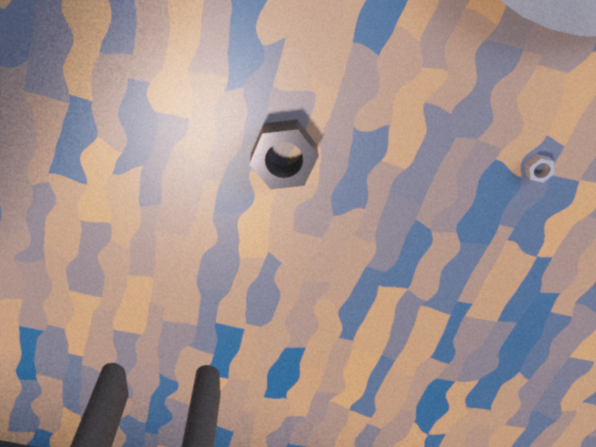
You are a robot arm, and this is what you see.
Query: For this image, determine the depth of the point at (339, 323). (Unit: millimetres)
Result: 372mm
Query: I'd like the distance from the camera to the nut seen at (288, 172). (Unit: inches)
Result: 12.2in
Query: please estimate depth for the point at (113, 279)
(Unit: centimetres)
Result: 35.2cm
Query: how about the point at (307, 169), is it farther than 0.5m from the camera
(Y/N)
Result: N
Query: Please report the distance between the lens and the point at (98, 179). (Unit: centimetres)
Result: 31.9cm
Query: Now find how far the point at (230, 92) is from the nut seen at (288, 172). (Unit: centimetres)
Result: 5.2cm
